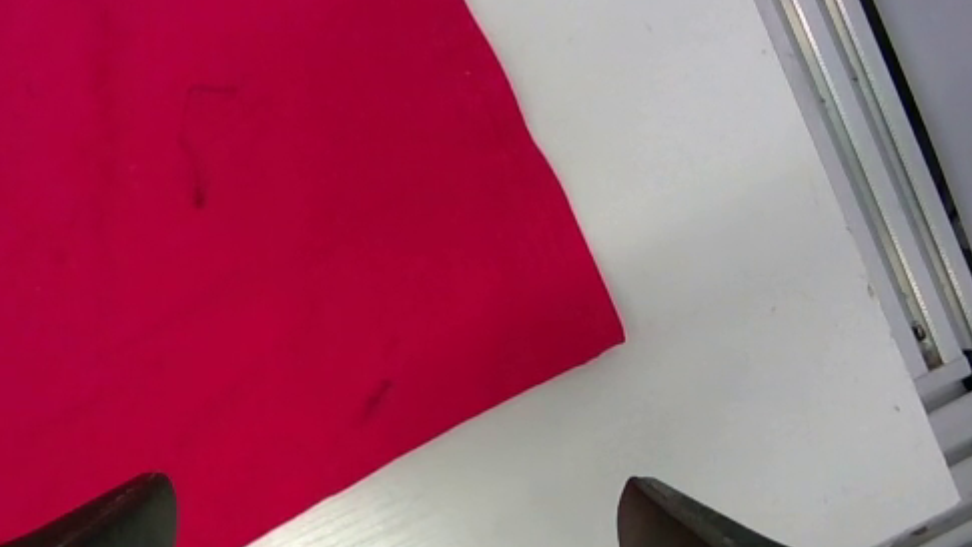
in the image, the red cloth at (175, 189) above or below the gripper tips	above
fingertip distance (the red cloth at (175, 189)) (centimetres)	23.2
